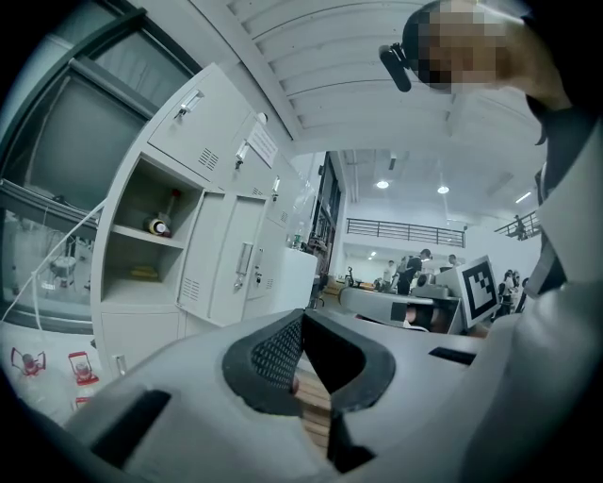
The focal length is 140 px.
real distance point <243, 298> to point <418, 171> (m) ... 5.5
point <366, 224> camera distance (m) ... 4.9
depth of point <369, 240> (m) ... 4.8
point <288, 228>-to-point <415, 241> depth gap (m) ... 3.4
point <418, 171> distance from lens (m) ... 3.5
